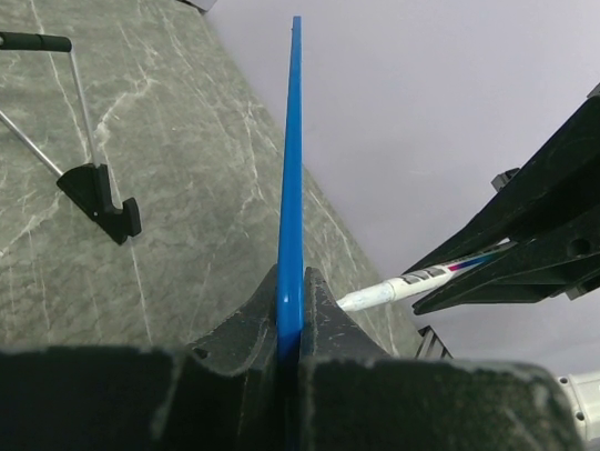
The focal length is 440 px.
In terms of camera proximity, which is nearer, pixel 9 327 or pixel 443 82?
pixel 9 327

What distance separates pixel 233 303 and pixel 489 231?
0.29 metres

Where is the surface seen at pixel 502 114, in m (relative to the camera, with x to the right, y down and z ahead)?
(0.307, -0.167, 0.639)

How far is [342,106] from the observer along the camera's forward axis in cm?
74.4

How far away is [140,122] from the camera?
48.4cm

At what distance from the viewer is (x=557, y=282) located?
0.21 meters

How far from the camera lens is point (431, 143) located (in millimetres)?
691

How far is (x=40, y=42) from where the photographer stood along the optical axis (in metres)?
0.29

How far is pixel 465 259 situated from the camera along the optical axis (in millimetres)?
209

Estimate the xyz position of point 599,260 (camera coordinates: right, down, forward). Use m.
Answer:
(0.136, 0.016, 0.190)

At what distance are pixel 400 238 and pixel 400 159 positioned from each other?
13.4 cm

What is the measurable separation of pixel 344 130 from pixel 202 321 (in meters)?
0.47

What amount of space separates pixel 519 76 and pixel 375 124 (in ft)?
0.75

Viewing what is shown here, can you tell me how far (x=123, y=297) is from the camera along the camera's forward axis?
0.35 metres

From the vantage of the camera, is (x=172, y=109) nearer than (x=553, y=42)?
Yes

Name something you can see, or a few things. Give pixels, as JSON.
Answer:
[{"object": "thin wire stand", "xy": [87, 167]}]

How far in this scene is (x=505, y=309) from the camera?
70.0 centimetres

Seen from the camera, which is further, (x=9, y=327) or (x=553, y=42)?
(x=553, y=42)
